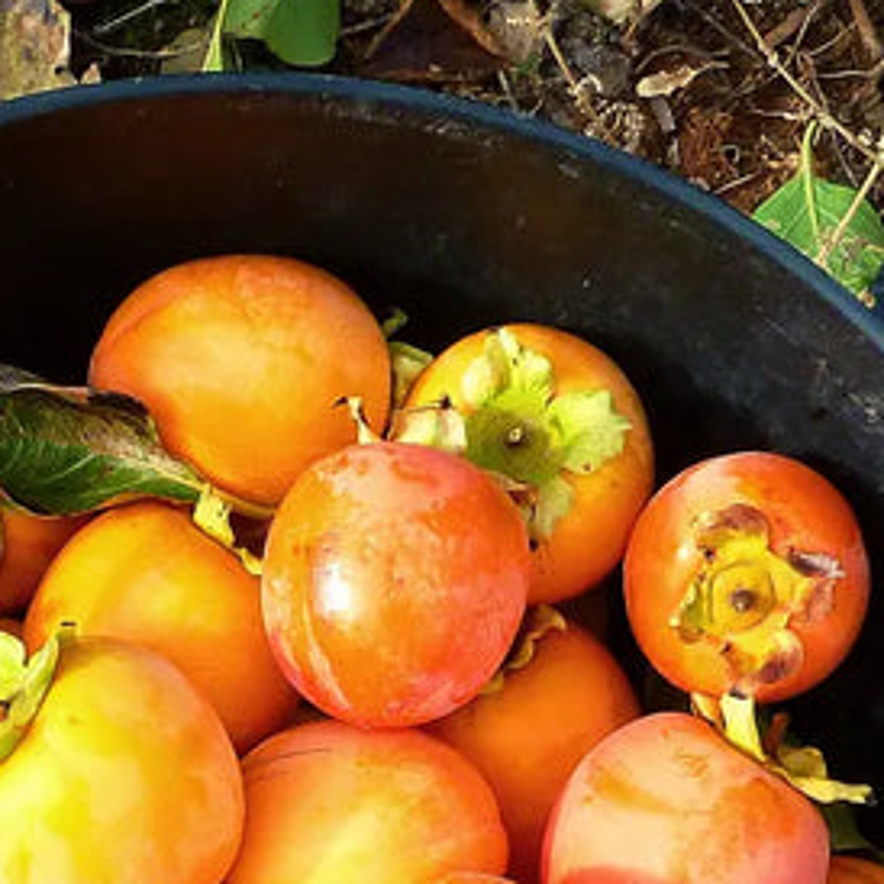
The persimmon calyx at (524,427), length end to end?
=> 0.05 m.
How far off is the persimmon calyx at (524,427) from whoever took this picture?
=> 0.73 m.
